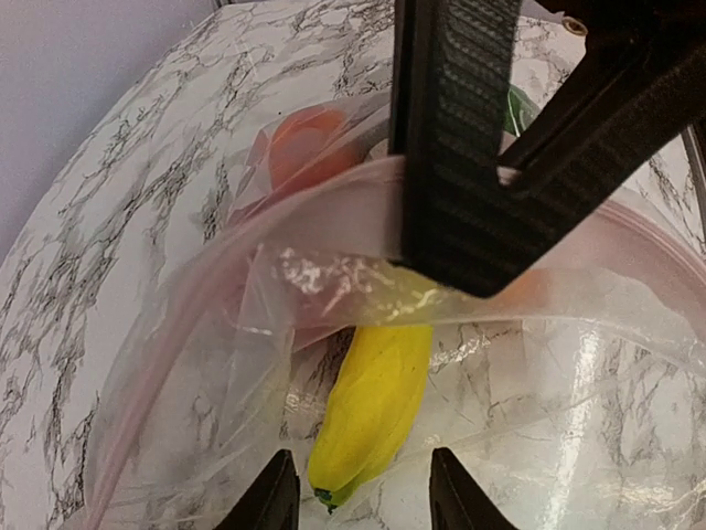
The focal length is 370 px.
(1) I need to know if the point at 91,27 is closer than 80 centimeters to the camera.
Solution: Yep
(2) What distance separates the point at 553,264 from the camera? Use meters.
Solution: It's 0.055 meters away.
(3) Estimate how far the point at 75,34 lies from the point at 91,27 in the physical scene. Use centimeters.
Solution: I get 2.8 centimeters.
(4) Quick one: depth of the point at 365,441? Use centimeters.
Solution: 13.3 centimeters, roughly.
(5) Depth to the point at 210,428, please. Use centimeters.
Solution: I'd estimate 20.8 centimeters.
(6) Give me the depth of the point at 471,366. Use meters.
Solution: 0.207 meters from the camera.
